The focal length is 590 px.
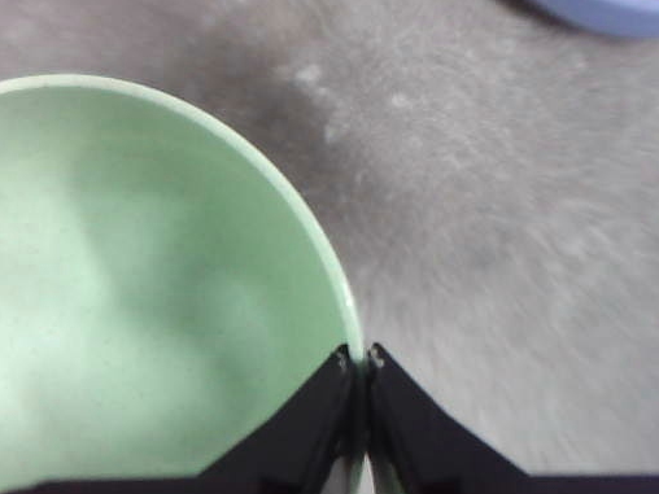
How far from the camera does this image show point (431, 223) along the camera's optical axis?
26.8 centimetres

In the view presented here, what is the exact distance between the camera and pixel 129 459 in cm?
16.8

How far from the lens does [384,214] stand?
0.272 meters

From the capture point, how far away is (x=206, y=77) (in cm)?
29.5

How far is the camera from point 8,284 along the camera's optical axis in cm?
16.5

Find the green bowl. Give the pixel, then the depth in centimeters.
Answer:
(117,309), 17.3 centimeters

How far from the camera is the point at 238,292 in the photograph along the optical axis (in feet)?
0.552

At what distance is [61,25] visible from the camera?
1.018 feet

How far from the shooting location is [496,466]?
7.9 cm

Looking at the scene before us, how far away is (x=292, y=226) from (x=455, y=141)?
155 millimetres

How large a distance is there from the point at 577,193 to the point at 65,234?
0.678 feet

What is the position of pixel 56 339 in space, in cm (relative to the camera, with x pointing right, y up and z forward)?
(-7.6, -2.6, 17.1)

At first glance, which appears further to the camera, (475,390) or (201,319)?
(475,390)

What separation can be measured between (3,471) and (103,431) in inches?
1.00

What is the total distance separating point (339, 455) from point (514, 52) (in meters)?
0.228

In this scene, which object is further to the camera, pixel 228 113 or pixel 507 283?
pixel 228 113

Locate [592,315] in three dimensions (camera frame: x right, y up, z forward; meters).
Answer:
(0.114, -0.030, 0.251)

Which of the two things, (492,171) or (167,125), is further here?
(492,171)
